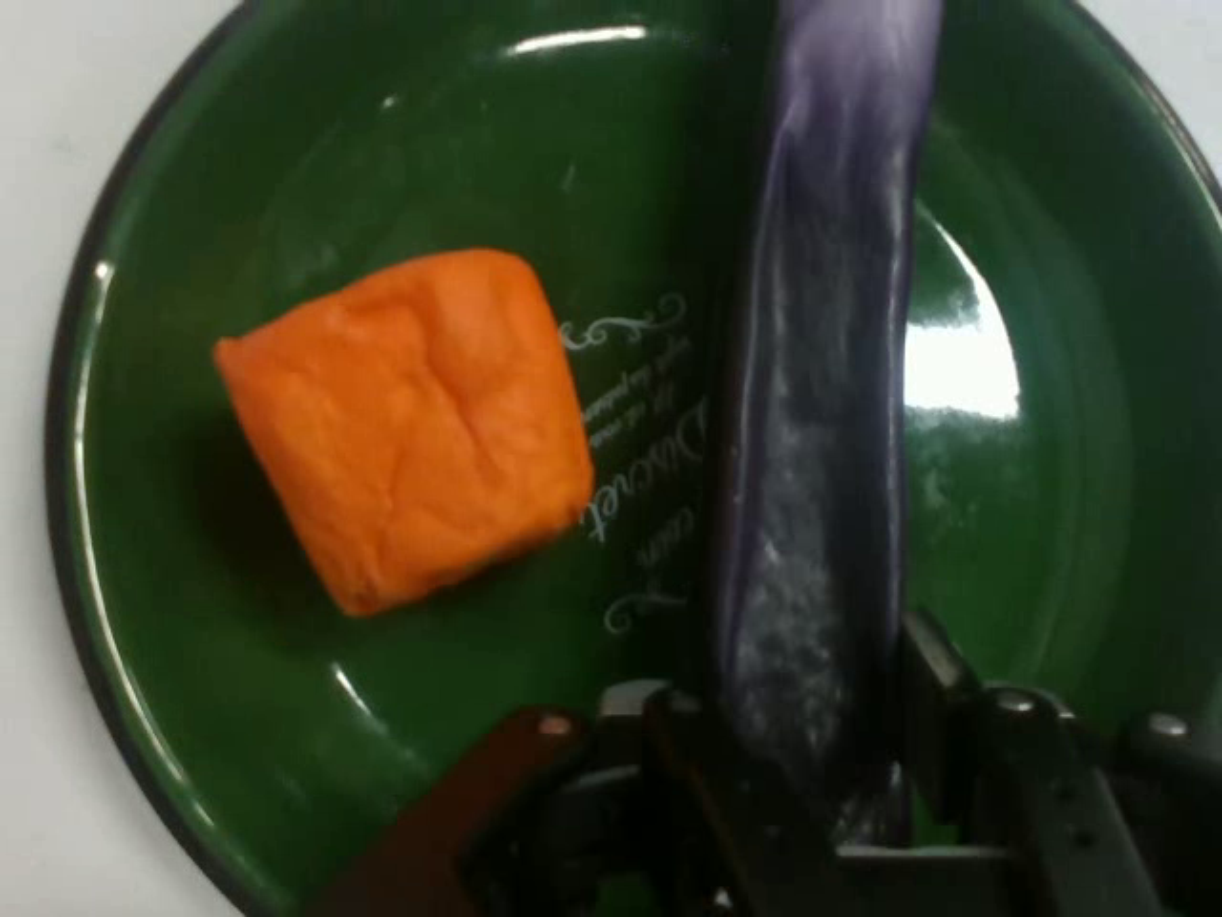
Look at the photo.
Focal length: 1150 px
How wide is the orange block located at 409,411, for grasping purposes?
Approximately 49 millimetres.
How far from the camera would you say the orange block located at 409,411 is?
Approximately 175 millimetres.
